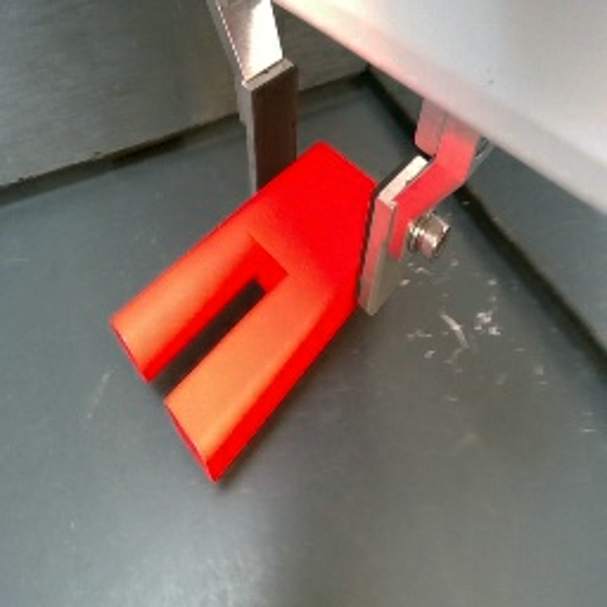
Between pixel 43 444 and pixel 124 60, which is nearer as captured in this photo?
pixel 43 444

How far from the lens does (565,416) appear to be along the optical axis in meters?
0.14

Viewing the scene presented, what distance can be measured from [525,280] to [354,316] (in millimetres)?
81

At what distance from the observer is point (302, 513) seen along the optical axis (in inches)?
4.74

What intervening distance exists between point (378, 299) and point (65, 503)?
0.378ft

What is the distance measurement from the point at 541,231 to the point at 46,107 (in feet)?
0.74

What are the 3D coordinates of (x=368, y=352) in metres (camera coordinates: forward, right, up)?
(0.148, 0.029, -0.014)

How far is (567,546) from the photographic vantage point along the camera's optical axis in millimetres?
119

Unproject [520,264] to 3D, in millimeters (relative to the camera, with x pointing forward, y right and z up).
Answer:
(167, 101, 14)

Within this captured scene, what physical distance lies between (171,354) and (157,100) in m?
0.11

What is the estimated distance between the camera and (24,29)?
16.2 centimetres

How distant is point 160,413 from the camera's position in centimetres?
13.3

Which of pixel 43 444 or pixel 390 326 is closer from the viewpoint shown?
pixel 43 444

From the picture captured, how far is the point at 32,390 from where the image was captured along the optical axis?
0.13m

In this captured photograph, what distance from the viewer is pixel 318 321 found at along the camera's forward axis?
0.416 ft

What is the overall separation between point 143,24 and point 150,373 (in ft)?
0.43

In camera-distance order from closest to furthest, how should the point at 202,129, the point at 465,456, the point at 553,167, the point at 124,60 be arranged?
the point at 553,167 → the point at 465,456 → the point at 124,60 → the point at 202,129

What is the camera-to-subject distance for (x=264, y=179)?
0.526 ft

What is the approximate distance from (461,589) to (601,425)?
0.08m

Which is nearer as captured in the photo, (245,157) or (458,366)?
(458,366)

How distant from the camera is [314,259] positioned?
0.445 ft

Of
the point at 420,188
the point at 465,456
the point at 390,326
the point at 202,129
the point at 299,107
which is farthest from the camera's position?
the point at 299,107

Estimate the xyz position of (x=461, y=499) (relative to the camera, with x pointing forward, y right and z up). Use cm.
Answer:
(12.5, 5.6, -4.9)
